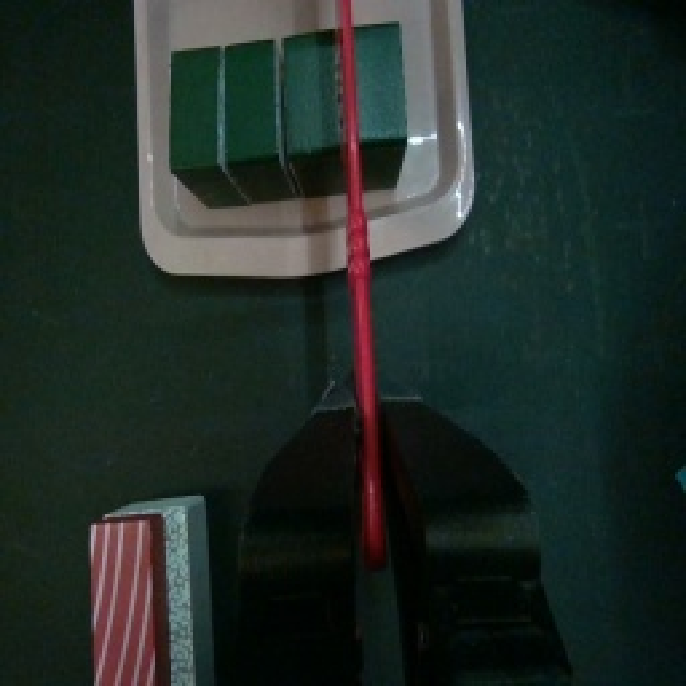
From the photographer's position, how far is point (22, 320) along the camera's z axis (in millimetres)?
204

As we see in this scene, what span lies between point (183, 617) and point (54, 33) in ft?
0.729

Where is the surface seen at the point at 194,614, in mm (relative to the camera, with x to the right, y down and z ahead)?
(-59, 78, 165)

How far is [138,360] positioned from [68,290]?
4.5 centimetres

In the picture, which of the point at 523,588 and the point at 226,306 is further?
the point at 226,306

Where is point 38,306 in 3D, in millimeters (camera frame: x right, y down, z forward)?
(-148, -17, 203)

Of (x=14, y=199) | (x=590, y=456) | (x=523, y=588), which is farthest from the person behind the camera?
(x=14, y=199)

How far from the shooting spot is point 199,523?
0.176 m

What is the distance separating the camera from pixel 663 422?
178mm

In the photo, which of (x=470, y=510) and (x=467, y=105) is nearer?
(x=470, y=510)

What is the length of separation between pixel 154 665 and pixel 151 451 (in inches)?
2.70

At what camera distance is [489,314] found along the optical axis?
0.186m

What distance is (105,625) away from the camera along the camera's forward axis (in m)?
0.155

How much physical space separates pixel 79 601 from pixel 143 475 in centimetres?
5.2

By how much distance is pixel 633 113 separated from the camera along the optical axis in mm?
187

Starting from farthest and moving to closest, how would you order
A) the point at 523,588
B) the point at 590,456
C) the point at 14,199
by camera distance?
the point at 14,199 → the point at 590,456 → the point at 523,588

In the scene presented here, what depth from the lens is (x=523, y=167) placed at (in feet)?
0.622

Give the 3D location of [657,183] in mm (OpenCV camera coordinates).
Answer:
(139, -56, 184)

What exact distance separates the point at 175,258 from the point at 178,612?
0.361ft

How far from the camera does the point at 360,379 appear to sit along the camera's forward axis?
0.377ft

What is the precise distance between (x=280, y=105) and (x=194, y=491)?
0.129 m

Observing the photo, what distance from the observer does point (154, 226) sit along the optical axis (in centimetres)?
18.8

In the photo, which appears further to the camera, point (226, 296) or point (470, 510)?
point (226, 296)
